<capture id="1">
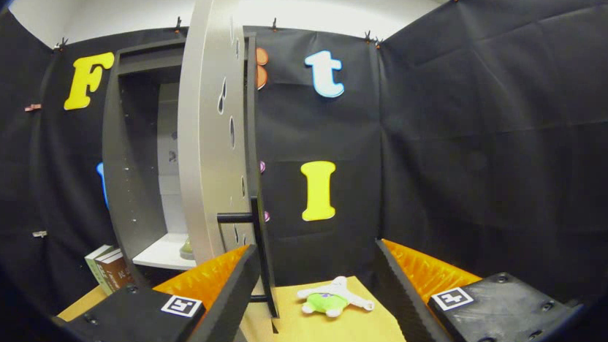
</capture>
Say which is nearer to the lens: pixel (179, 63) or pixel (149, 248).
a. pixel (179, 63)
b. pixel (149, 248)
a

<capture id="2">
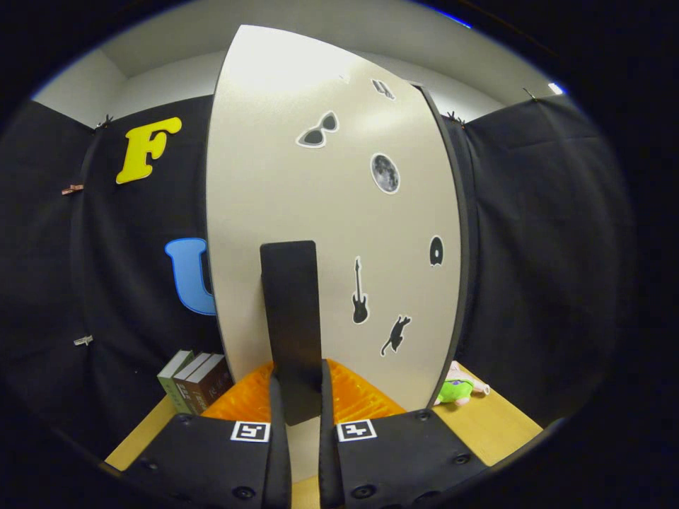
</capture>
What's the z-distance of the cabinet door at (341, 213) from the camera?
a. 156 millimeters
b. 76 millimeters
a

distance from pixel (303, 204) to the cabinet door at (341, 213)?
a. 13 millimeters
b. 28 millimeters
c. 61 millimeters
b

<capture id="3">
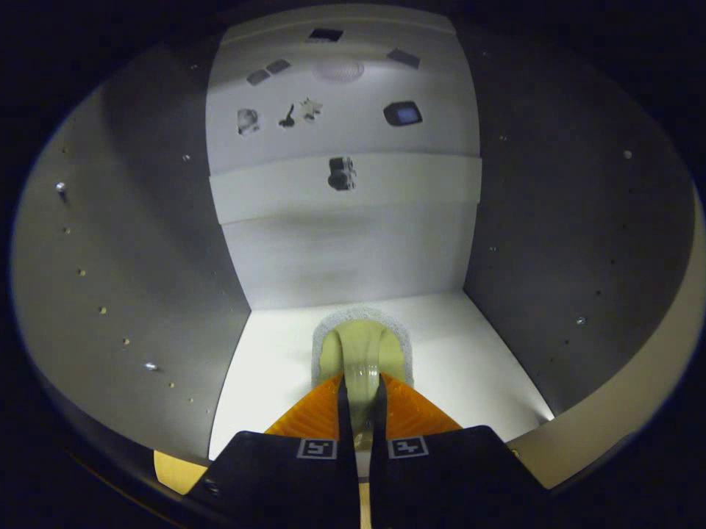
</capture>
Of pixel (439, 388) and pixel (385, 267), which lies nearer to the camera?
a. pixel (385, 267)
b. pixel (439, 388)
b

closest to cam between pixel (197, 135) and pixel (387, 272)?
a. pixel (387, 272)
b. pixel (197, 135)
b

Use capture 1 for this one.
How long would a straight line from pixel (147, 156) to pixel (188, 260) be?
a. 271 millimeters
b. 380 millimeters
b

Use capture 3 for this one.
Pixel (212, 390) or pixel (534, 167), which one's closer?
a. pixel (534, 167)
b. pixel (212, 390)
a

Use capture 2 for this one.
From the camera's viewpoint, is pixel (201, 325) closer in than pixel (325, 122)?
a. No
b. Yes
a

